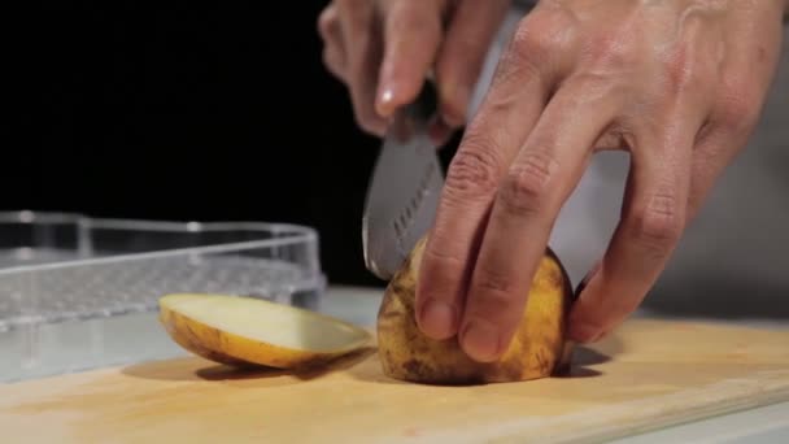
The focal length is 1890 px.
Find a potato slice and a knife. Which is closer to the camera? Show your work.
Potato slice: at (256, 330), depth ≈ 60.9 cm
Knife: at (401, 188), depth ≈ 69.8 cm
Comparison: 60.9 < 69.8
Answer: potato slice
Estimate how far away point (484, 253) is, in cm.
56.9
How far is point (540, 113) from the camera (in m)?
0.589
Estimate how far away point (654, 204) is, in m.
0.577
